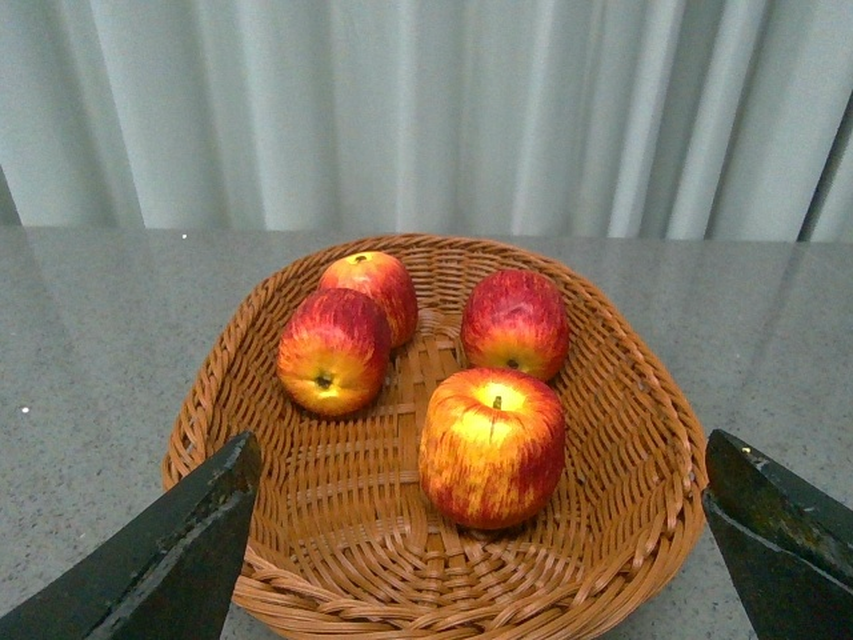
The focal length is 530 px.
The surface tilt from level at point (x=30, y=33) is 87 degrees.
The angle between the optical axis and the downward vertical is 61 degrees.
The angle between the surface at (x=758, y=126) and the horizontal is 87 degrees.
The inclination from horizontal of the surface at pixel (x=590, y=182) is 87 degrees.
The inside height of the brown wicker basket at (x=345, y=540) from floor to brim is 5.8 cm.
